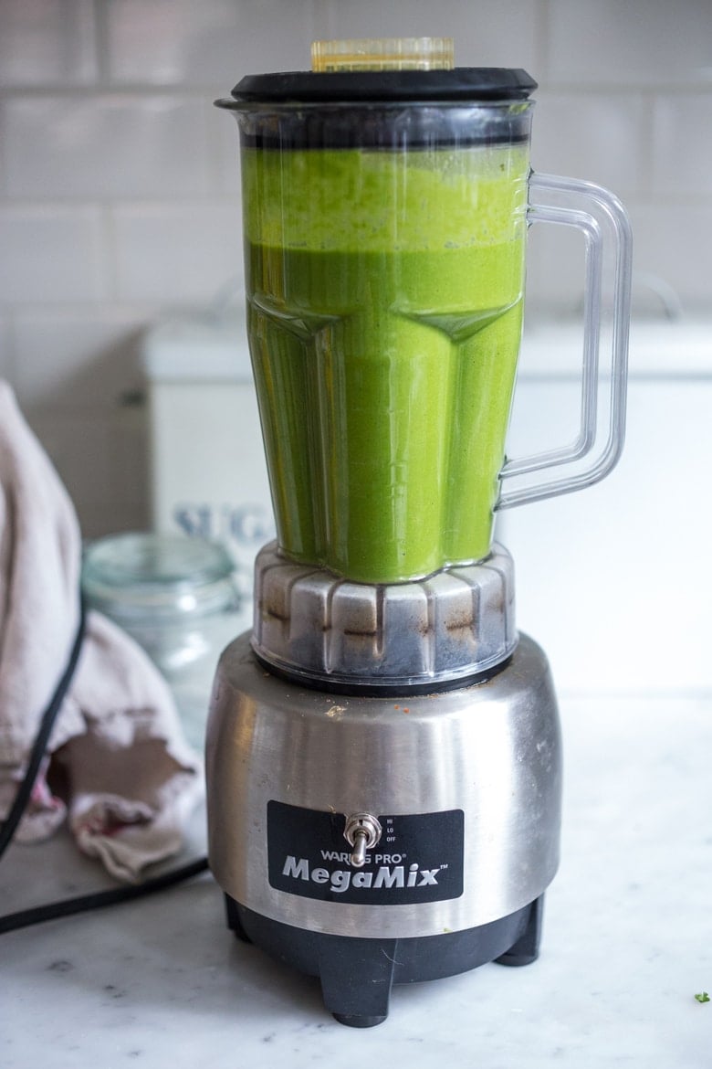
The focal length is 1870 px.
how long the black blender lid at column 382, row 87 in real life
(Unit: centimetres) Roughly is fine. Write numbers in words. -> thirteen centimetres
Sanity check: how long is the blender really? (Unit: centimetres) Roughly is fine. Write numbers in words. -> forty-five centimetres
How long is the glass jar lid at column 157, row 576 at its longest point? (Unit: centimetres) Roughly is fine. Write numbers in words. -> nine centimetres
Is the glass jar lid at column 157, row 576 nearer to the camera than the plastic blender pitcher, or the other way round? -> the plastic blender pitcher
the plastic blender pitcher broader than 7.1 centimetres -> yes
